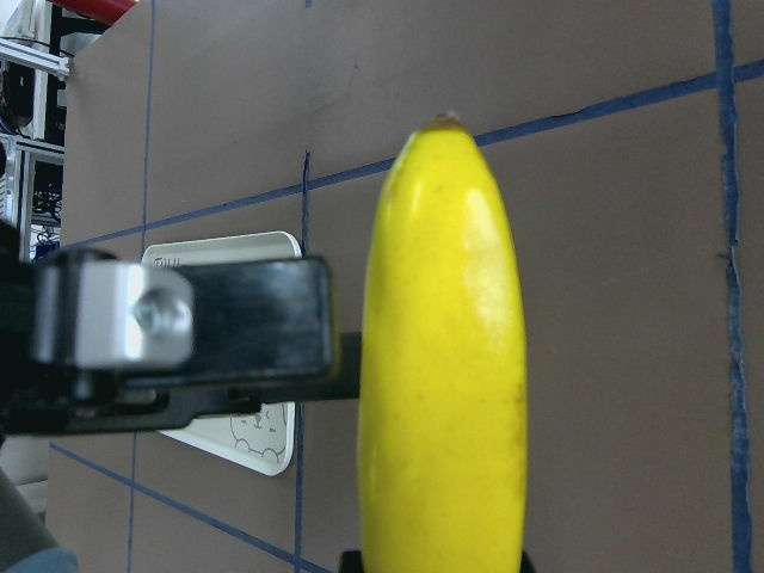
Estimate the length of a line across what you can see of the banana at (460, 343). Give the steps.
Physical size ≈ 3.3 cm
Endpoints: (363, 343), (524, 343)
Apparent size = 524 - 363 = 161 px
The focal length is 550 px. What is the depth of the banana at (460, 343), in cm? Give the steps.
Depth = focal length · physical size / apparent size = 550 · 3.3 / 161 = 11.3 cm
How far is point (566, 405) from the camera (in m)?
0.390
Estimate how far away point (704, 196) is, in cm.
33.9
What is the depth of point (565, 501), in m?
0.386
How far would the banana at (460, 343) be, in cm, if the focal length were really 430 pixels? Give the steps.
Depth = focal length · physical size / apparent size = 430 · 3.3 / 161 = 8.8 cm
